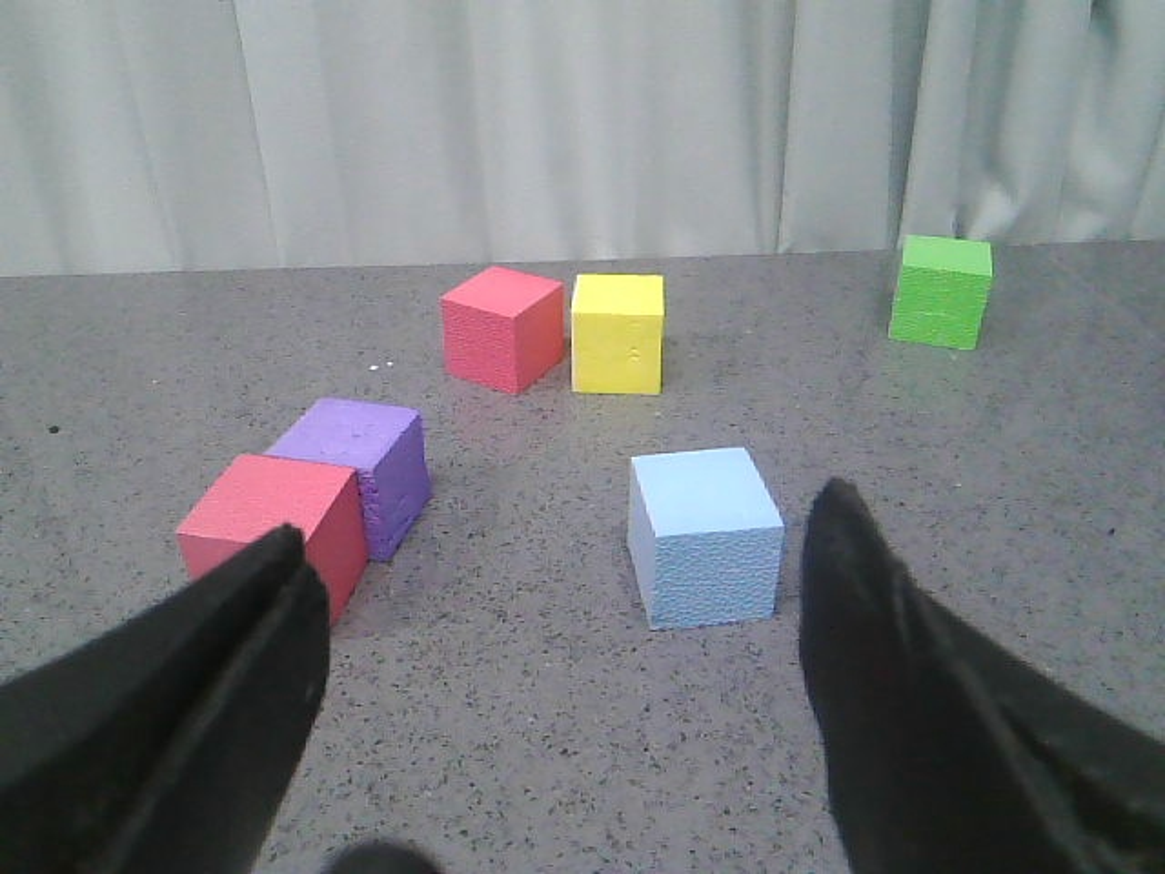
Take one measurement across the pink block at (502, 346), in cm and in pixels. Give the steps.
Physical size ~ 8.8 cm
Edge pixels: (502, 268), (502, 390)
Size in pixels = 390 - 268 = 122 px
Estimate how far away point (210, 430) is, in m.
0.572
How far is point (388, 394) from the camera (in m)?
0.608
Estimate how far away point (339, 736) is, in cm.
37.6
